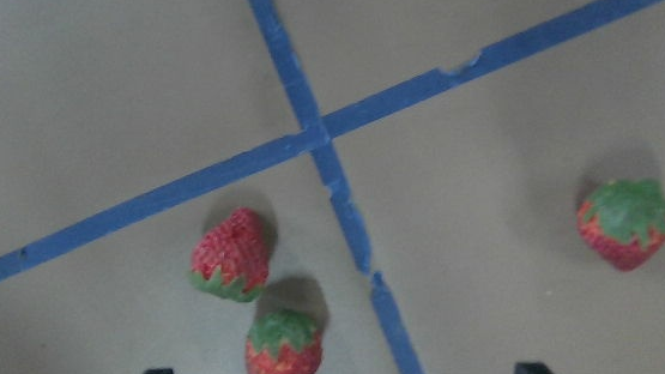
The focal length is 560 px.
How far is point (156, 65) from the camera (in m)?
0.222
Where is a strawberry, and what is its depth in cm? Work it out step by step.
Pixel: (626, 217)
Opposite edges: (596, 250), (659, 187)
Size in pixels = √((659 - 596)² + (250 - 187)²) = 89 px
Actual size ≈ 3.2 cm
Depth = focal length · actual size / size in pixels = 560 · 3.2 / 89 = 20.1 cm
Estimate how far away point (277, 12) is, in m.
0.215
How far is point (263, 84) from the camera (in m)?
0.220
